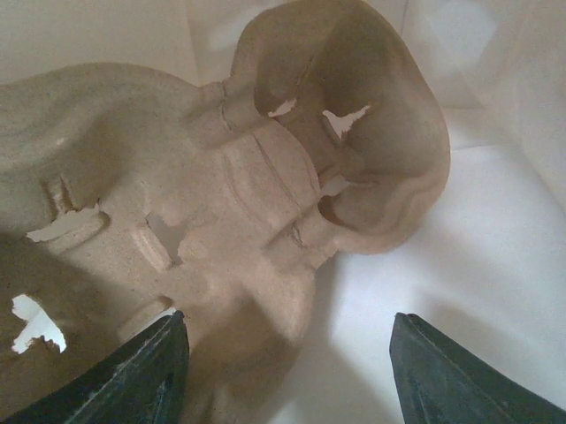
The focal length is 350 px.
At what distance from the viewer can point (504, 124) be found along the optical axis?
23.3 centimetres

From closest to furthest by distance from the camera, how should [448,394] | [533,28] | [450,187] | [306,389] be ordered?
[448,394] < [306,389] < [450,187] < [533,28]

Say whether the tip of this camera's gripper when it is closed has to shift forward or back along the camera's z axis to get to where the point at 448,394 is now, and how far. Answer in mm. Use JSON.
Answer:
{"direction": "back", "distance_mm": 33}

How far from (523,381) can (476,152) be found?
0.136 meters

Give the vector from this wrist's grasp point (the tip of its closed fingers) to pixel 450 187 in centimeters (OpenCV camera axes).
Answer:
(10.5, -4.9, 12.2)

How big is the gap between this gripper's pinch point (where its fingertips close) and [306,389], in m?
0.094

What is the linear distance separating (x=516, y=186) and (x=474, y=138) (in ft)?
0.137

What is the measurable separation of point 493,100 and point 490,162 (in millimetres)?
53

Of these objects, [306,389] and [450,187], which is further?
[450,187]

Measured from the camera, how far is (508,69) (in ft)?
0.825

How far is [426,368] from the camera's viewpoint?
0.072 meters

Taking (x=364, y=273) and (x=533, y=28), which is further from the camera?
(x=533, y=28)

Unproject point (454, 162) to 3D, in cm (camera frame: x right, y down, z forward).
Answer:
(11.4, -3.3, 22.4)

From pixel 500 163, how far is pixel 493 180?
1.4cm

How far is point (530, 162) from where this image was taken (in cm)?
22.0

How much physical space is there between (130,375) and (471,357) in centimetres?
6.4

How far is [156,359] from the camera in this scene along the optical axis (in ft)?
0.243

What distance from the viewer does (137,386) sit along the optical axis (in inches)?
2.58

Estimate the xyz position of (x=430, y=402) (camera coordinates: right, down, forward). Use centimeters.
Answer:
(3.3, 4.2, 7.6)

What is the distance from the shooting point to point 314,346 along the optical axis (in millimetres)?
182

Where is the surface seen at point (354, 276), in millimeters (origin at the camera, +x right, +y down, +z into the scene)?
(43, 37, 199)

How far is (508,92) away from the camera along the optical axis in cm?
24.4

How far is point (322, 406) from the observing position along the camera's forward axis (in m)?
0.167

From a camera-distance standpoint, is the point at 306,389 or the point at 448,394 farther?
the point at 306,389

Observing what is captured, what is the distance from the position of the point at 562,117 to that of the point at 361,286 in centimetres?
18.5

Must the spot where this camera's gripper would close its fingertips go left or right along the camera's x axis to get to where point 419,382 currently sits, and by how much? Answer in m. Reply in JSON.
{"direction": "right", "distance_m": 0.029}

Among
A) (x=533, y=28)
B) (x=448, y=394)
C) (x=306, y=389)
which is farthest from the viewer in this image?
(x=533, y=28)
